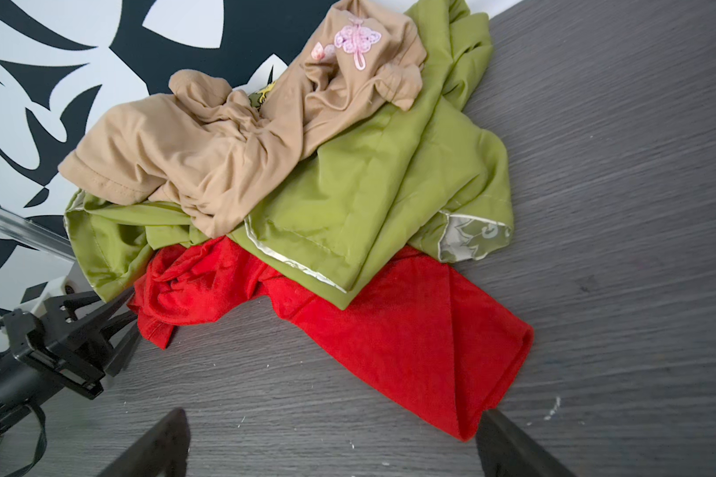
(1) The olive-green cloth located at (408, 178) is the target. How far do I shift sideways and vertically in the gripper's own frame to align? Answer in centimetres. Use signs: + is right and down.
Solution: 4.9, -4.1
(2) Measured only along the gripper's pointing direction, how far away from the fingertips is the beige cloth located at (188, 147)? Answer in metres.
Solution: 0.192
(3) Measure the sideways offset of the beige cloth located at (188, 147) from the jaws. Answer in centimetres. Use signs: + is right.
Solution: -11.8
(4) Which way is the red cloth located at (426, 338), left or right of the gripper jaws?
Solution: right
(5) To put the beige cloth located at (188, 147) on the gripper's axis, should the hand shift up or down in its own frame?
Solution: up
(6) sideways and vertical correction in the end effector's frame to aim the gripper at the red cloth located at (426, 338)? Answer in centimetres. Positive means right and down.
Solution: 5.3, 3.1
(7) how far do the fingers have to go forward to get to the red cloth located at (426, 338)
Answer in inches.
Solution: 2.7
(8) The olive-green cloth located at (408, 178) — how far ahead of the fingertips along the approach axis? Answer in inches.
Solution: 5.1
